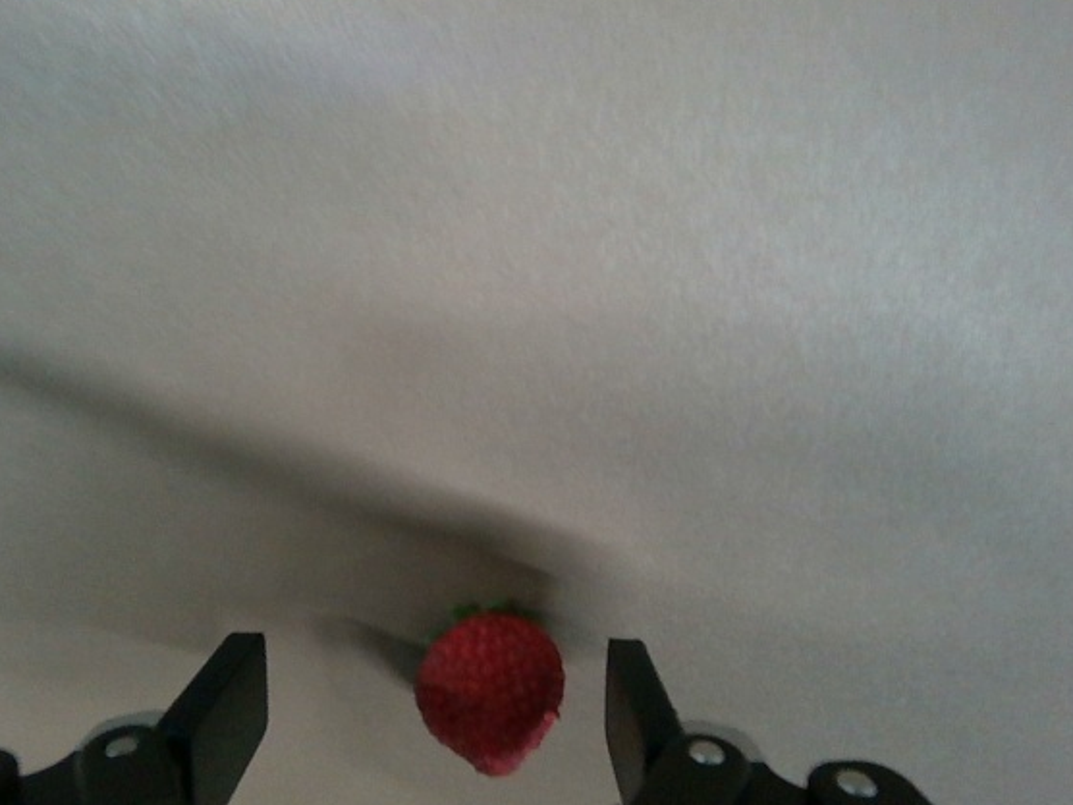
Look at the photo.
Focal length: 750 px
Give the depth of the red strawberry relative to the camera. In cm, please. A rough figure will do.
15
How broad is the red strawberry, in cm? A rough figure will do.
3
